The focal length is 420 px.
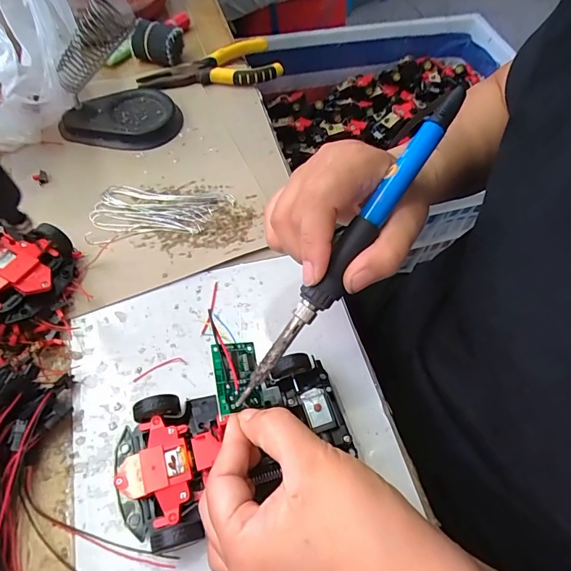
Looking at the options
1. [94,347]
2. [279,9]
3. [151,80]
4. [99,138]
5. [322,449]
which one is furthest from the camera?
[279,9]

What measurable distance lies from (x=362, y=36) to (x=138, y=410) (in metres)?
1.180

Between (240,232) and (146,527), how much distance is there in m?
0.228

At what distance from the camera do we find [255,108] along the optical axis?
0.451 meters

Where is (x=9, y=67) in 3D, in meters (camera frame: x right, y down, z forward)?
(-0.210, -0.165, 0.315)

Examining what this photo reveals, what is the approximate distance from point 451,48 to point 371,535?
1382mm

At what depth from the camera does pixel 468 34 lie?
3.903 ft

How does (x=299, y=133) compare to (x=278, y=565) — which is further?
(x=299, y=133)

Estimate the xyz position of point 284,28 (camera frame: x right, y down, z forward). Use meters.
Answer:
(-0.003, -0.678, 1.096)

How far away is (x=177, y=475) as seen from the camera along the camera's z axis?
0.243 metres

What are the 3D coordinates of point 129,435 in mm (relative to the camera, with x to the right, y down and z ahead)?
(-102, 97, 270)

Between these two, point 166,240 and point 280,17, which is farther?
point 280,17

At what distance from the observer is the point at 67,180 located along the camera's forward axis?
1.274ft

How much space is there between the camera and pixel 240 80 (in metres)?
0.465

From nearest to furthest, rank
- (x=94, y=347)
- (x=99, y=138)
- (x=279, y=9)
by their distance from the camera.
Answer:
(x=94, y=347), (x=99, y=138), (x=279, y=9)

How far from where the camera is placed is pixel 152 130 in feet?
1.353

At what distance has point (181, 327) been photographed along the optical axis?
0.321 meters

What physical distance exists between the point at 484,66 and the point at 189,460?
132.0 cm

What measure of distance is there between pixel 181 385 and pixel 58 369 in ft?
0.299

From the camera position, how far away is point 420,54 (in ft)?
3.928

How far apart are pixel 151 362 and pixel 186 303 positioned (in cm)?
5.3

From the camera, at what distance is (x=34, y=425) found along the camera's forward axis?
0.264 m
